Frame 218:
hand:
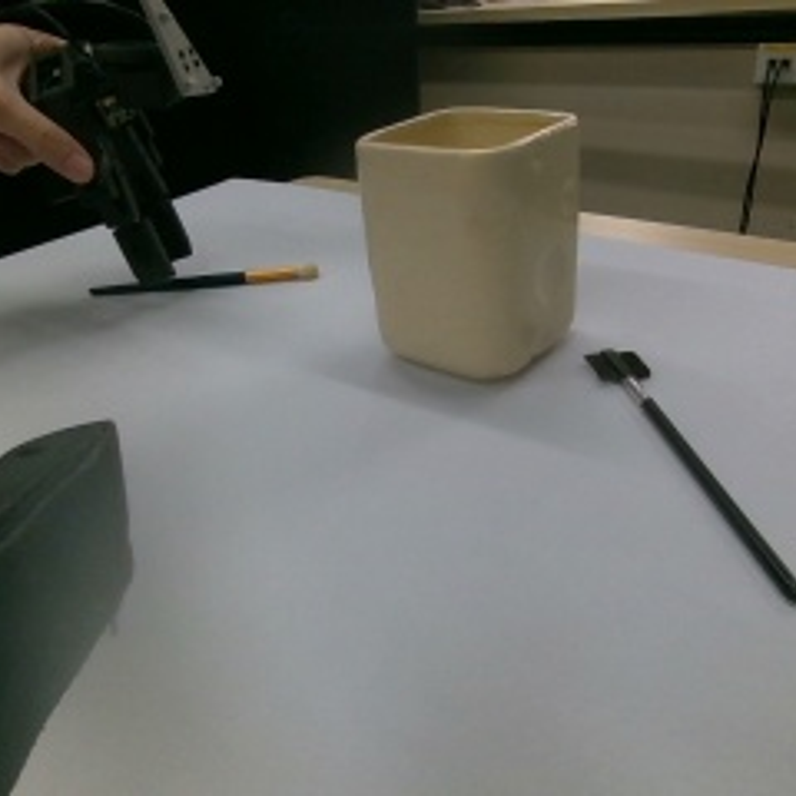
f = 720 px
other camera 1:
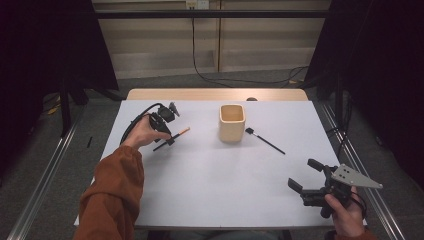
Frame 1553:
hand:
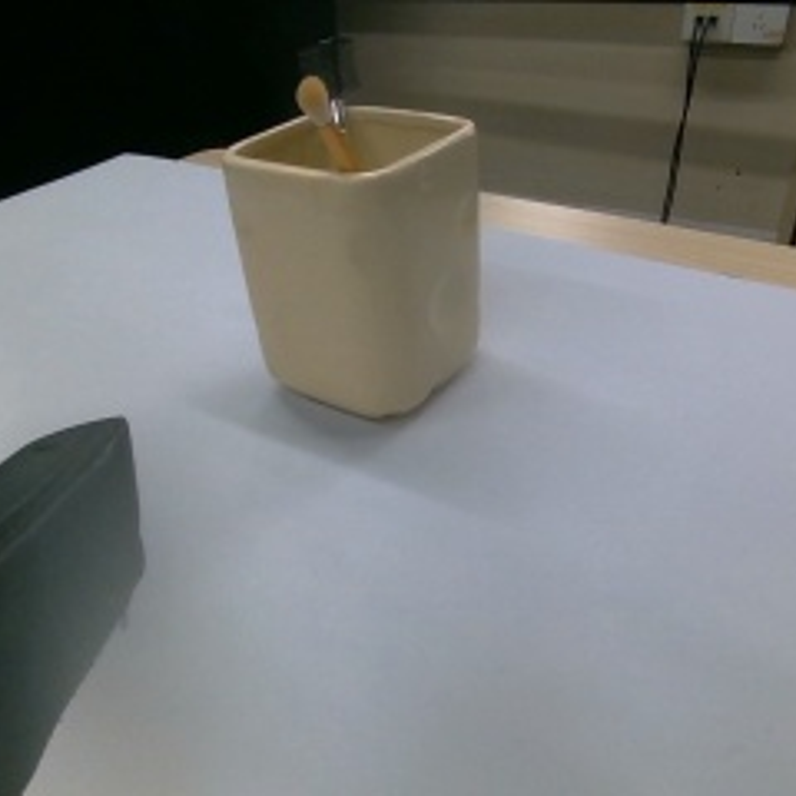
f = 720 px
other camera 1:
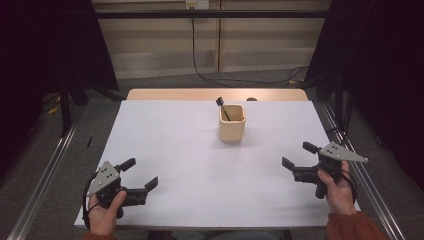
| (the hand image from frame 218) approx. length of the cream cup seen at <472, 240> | 138 mm |
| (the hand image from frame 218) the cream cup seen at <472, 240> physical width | 98 mm |
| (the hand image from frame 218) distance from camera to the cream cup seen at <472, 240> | 304 mm |
